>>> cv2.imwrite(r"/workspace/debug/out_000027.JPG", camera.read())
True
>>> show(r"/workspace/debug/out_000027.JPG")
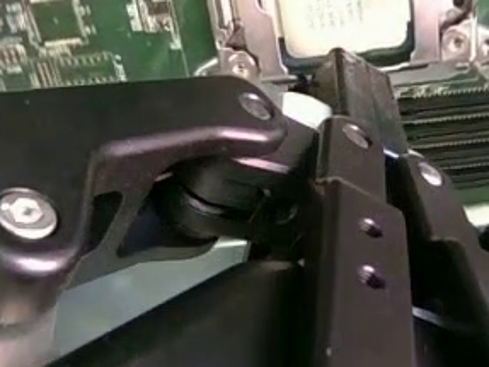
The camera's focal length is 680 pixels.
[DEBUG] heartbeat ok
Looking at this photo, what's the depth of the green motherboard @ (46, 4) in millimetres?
219 mm, roughly.
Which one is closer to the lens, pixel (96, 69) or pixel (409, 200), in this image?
I'd say pixel (409, 200).
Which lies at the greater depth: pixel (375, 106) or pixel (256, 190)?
The more distant is pixel (375, 106).
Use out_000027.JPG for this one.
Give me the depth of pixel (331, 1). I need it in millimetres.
201 mm.
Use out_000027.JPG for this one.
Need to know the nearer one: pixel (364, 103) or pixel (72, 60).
Pixel (364, 103).
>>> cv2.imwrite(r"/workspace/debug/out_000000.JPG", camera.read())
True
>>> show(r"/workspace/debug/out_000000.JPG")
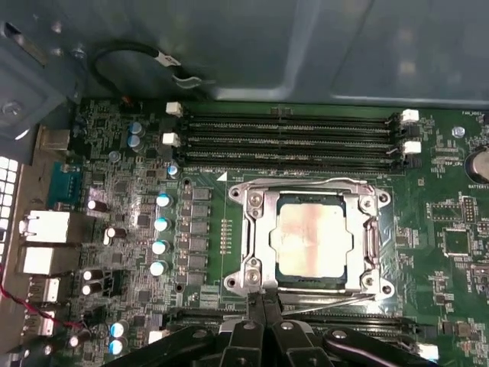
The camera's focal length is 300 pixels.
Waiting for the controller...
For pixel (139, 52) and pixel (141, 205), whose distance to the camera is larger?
Pixel (141, 205) is the farther one.
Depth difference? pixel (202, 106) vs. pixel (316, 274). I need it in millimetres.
Close to 29 mm.
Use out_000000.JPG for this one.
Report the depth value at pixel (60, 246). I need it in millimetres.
Looks like 170 mm.
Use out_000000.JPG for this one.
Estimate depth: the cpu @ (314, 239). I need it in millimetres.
Around 181 mm.
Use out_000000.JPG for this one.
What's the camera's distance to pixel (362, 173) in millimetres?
Approximately 195 mm.
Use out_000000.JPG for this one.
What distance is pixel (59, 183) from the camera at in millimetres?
188 mm.
